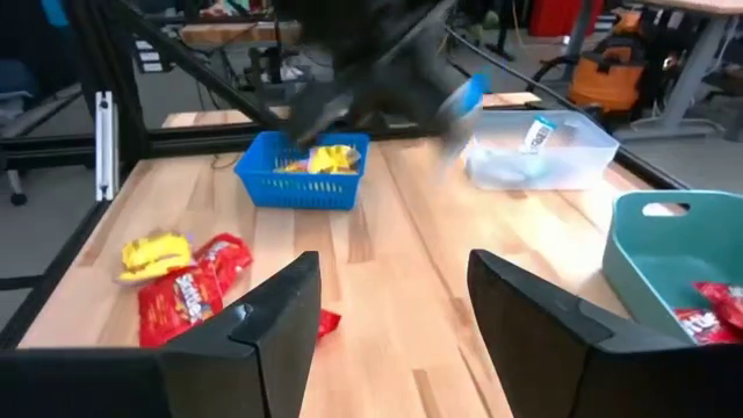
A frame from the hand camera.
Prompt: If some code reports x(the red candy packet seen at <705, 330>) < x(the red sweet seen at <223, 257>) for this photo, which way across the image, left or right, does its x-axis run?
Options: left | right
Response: left

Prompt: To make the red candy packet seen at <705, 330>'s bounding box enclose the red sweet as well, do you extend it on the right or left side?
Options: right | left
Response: left

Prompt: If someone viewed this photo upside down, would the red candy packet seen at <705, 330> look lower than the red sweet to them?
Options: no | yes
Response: no

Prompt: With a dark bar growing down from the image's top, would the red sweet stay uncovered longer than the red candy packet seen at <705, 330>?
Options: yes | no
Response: no

